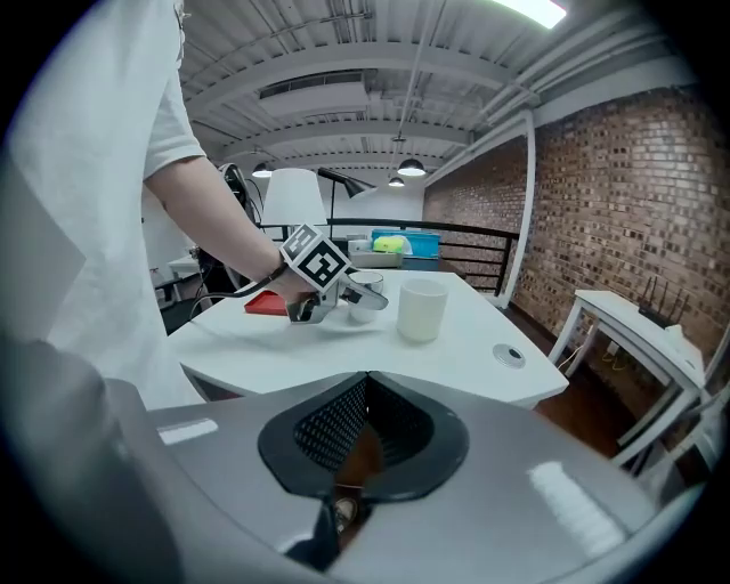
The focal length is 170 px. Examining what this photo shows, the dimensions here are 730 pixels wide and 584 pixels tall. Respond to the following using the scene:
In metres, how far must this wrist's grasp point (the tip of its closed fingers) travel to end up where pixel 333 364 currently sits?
0.165

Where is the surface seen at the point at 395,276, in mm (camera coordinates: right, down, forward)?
(106, -43, 649)

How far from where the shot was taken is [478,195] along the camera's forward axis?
2693 millimetres

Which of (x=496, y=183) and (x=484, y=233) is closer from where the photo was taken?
(x=484, y=233)

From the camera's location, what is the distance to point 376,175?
16.366 ft

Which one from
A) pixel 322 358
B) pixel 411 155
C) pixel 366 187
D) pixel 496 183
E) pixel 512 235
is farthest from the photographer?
pixel 411 155

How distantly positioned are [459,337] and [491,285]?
8.384 ft

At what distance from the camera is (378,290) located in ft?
1.114

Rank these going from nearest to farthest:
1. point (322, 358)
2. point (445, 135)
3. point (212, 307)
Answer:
point (322, 358)
point (212, 307)
point (445, 135)

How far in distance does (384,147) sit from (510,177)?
3.394 metres

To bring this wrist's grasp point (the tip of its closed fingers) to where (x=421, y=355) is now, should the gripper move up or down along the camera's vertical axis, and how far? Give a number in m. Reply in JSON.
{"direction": "down", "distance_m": 0.060}

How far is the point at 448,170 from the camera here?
3773 millimetres

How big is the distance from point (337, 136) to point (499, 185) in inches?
124.21

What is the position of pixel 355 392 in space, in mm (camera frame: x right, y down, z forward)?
(-7, 60, 89)

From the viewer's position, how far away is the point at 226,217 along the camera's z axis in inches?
7.07

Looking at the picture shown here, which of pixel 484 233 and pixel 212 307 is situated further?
pixel 484 233

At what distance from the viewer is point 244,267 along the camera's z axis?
0.752ft

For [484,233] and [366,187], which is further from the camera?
[484,233]

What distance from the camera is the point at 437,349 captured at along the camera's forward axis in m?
0.284

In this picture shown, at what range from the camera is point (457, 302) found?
0.454 meters

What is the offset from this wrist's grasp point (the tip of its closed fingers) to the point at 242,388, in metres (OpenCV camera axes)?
(-0.167, 0.088, 0.083)

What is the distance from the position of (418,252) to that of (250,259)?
34.83 inches

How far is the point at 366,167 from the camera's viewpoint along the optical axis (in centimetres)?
481.3

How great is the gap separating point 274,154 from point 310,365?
227.05 inches

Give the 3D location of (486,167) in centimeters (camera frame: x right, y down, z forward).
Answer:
(211.0, -214.2, 231.7)

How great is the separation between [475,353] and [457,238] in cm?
386.5

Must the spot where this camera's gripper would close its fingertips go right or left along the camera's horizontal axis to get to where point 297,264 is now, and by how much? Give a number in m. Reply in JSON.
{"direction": "left", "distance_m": 0.087}
